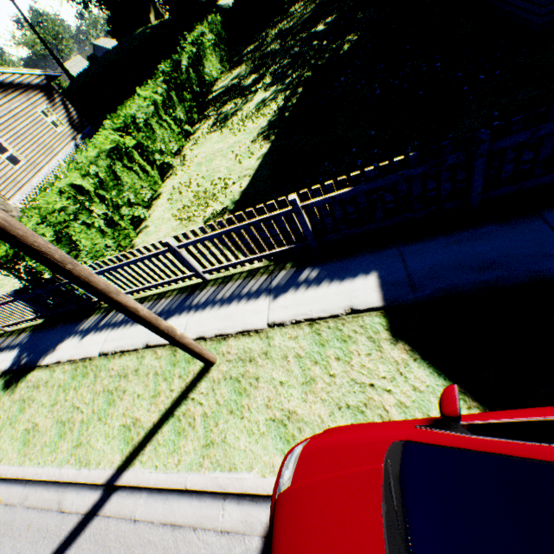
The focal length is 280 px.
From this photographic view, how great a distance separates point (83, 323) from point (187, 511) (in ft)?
17.6

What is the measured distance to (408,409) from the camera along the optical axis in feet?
9.99

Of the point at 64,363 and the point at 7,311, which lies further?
the point at 7,311

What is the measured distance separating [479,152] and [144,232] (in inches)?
338

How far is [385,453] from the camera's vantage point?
6.68 feet

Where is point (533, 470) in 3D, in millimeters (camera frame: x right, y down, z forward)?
(1355, 1022, 1463)

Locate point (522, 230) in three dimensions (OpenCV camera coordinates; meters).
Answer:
(3.28, -0.62, 3.70)

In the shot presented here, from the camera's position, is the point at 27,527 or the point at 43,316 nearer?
the point at 27,527

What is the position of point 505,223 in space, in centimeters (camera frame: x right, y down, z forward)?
(318, -74, 386)

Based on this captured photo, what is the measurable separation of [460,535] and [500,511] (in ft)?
0.91

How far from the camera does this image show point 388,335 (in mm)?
3609

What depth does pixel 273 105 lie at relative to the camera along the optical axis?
10.8 meters

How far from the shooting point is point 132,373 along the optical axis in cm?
515

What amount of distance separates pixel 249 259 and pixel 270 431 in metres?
3.03

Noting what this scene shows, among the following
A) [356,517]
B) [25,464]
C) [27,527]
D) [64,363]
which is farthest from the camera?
[64,363]

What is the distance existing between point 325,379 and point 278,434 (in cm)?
89

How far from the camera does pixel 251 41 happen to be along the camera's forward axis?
68.1ft

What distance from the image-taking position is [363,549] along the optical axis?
6.01ft

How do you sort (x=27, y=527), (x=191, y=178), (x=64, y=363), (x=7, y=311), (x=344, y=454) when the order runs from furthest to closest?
(x=191, y=178)
(x=7, y=311)
(x=64, y=363)
(x=27, y=527)
(x=344, y=454)

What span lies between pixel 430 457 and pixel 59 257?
11.4 feet

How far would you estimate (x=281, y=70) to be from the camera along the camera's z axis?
13188 millimetres

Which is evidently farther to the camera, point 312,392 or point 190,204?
point 190,204

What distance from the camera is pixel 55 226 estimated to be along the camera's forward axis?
6441 millimetres
